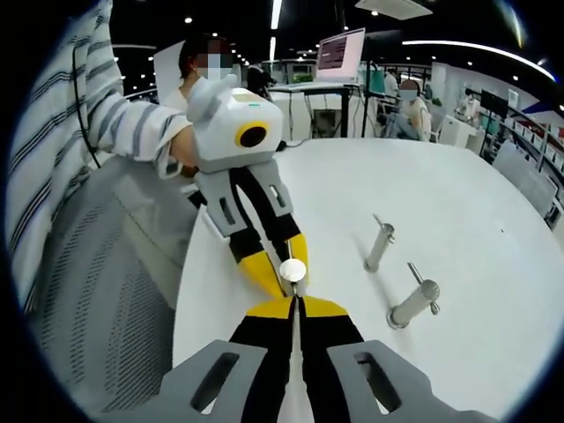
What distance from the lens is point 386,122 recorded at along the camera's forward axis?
1.76m

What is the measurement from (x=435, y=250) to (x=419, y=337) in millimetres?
130

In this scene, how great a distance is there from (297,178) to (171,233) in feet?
0.80

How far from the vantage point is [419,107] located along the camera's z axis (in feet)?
4.63

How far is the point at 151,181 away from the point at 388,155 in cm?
53.2

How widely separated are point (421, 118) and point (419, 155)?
5.380 ft

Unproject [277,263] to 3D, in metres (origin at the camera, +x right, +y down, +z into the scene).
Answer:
(-0.016, 0.055, 0.211)

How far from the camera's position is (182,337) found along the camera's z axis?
5.36 inches

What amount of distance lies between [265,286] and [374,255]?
4.51 inches

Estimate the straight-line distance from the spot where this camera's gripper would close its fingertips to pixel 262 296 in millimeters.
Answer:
66

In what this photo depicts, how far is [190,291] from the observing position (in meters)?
0.18

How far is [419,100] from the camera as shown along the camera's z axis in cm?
138.2

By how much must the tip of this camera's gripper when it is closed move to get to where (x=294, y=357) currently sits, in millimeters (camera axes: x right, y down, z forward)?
(-1, 62, 3)

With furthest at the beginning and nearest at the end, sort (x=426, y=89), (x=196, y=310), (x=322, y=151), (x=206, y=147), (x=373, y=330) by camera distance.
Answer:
1. (x=426, y=89)
2. (x=322, y=151)
3. (x=196, y=310)
4. (x=373, y=330)
5. (x=206, y=147)

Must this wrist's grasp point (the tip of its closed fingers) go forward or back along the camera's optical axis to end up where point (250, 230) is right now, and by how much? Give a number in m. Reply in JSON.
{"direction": "forward", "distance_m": 0.024}

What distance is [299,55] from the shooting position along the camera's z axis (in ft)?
12.42

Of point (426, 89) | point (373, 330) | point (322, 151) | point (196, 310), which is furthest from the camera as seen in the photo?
point (426, 89)

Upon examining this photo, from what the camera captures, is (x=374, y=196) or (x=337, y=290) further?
(x=374, y=196)

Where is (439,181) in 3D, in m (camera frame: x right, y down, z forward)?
(0.357, -0.083, 0.342)

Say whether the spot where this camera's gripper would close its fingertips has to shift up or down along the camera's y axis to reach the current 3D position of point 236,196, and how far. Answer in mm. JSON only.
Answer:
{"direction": "up", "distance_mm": 79}

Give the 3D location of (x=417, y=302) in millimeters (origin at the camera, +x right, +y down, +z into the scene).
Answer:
(98, 68, 109)

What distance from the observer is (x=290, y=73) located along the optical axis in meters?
4.03

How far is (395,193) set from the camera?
0.31 meters

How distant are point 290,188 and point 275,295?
0.717ft

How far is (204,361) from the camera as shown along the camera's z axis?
0.04 metres

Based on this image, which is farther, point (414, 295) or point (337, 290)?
point (337, 290)

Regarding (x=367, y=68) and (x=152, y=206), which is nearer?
(x=152, y=206)
